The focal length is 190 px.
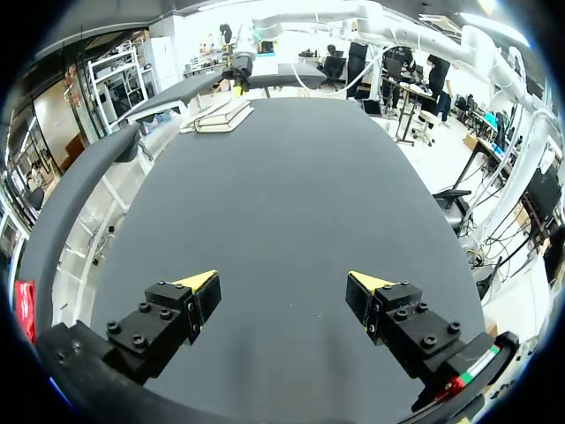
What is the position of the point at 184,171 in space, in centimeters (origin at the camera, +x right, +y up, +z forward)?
(-23.4, 9.3, 40.1)

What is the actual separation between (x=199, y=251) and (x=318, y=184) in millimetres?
243

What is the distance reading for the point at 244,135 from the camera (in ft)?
1.625

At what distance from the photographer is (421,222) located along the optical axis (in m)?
0.281

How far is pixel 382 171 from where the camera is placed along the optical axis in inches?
14.72

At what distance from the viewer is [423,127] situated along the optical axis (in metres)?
2.102

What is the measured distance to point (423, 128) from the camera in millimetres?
2047

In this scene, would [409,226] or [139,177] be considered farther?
[139,177]

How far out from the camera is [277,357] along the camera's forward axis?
168mm

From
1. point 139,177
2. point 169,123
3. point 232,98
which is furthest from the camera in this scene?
point 169,123

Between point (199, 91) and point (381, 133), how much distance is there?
1517mm

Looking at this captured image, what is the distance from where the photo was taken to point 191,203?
0.331 m

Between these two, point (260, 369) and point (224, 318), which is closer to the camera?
point (260, 369)

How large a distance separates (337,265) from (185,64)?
5563mm

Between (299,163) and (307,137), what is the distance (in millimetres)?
129

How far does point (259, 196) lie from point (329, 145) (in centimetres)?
24.1

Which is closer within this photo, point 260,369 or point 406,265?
point 260,369

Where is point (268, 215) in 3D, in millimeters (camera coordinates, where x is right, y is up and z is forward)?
(-22, -9, 304)

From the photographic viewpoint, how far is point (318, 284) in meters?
0.227

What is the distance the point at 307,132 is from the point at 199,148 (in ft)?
1.002

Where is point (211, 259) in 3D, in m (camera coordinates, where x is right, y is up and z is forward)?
(-0.104, -0.072, 0.255)

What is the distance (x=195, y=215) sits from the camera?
31.0 cm

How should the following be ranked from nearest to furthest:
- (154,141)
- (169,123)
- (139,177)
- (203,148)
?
(203,148), (139,177), (154,141), (169,123)
